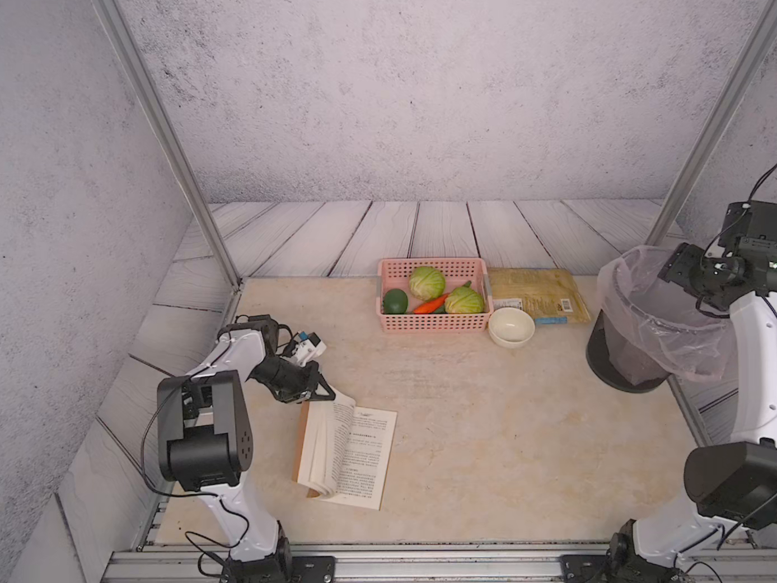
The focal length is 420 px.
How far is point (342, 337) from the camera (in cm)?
110.0
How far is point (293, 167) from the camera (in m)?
1.012
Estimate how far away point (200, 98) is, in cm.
89.2
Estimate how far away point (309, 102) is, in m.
0.899
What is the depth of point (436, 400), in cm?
98.4
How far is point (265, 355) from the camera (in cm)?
71.3
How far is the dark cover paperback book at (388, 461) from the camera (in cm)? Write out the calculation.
Opposite edges: (379, 511), (398, 411)
Actual span ≈ 20.7 cm
Span in pixels = sqrt((398 - 379)^2 + (511 - 411)^2) = 102 px
Depth = focal length * actual span / span in pixels = 420 * 20.7 / 102 = 85.2 cm
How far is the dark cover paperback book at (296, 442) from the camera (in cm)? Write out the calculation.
Opposite edges: (292, 481), (301, 402)
Actual span ≈ 14.8 cm
Span in pixels = sqrt((301 - 292)^2 + (481 - 402)^2) = 80 px
Depth = focal length * actual span / span in pixels = 420 * 14.8 / 80 = 77.7 cm
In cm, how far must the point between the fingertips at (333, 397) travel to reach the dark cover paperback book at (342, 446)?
10.9
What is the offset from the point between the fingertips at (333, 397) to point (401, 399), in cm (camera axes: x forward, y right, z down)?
8.5, 14.2, 2.2
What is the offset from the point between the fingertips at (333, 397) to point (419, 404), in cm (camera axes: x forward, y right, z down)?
7.5, 18.2, 3.1
